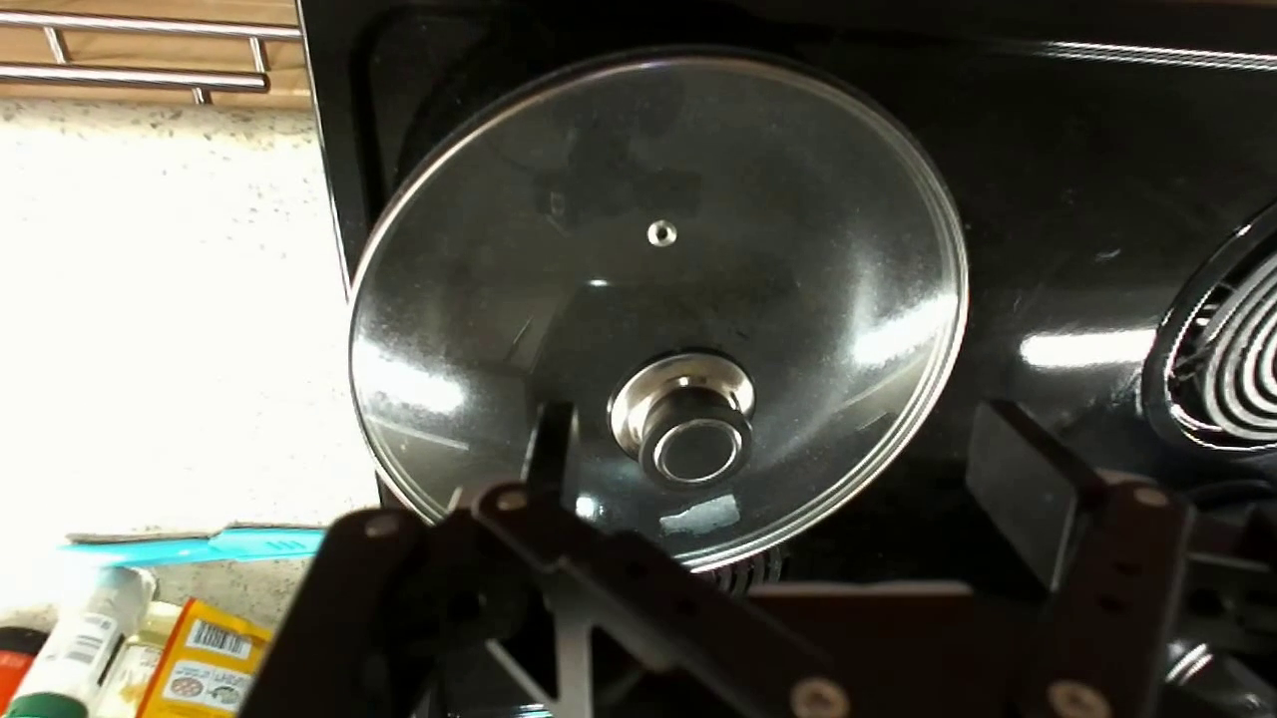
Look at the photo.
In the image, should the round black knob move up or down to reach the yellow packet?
down

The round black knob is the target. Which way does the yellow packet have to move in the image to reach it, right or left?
right

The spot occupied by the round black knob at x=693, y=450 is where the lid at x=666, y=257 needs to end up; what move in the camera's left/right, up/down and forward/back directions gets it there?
11 millimeters to the right, 73 millimeters down, 10 millimeters forward

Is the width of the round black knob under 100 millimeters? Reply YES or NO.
YES

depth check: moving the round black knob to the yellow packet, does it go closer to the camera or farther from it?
farther

